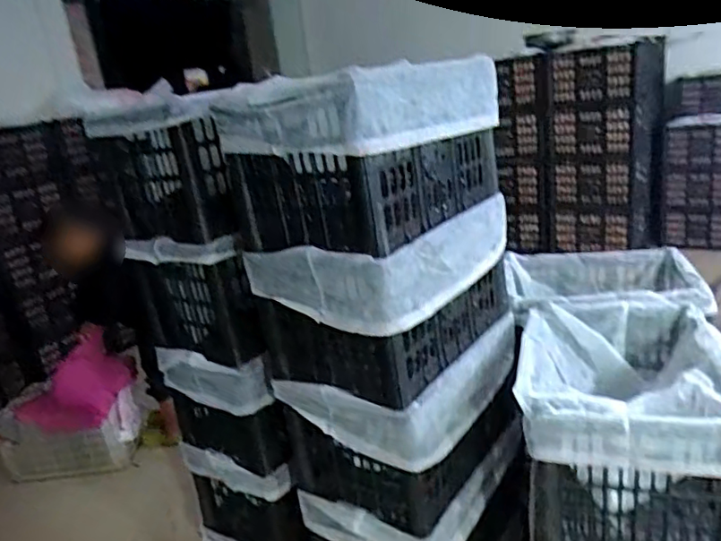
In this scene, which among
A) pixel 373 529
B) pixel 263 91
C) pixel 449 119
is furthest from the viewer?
pixel 373 529

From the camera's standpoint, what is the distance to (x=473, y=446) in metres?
1.24

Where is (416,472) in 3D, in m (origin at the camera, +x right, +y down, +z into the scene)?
(0.103, 0.372, 1.070)

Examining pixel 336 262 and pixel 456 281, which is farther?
pixel 456 281

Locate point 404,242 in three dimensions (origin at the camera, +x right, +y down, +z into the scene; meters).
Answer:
(0.073, -0.047, 0.970)

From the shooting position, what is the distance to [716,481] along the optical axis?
36.06 inches

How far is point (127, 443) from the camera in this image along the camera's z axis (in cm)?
233.7

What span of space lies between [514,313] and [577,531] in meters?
0.50

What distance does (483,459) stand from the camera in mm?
1293

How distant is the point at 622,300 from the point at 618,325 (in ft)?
0.19

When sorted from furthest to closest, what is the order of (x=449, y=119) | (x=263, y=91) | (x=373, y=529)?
(x=373, y=529), (x=449, y=119), (x=263, y=91)

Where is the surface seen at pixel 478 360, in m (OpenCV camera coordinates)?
(0.245, 0.186, 1.198)

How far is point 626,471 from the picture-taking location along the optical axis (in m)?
0.95

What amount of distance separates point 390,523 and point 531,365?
42.2 cm

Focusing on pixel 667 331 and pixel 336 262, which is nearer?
pixel 336 262

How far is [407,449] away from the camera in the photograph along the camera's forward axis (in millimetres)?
1053

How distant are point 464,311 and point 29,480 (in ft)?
6.52

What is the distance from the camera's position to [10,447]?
2.35 meters

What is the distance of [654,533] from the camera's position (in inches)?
38.76

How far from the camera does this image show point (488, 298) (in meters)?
1.27

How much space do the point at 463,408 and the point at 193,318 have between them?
0.61 m

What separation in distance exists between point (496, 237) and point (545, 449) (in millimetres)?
445

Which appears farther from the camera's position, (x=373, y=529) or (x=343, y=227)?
(x=373, y=529)
